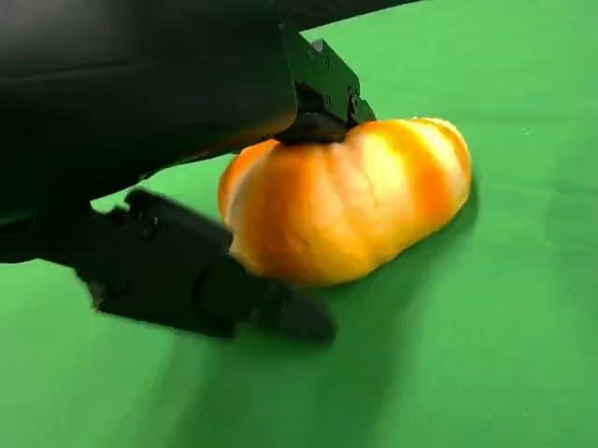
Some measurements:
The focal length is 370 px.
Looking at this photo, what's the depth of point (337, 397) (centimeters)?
11.3 cm.
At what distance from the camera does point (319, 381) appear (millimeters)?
119 mm.
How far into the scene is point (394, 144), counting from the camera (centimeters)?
12.7 cm.
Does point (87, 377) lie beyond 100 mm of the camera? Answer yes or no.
Yes.
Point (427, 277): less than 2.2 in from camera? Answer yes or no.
No.
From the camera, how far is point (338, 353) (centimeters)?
12.4 cm.
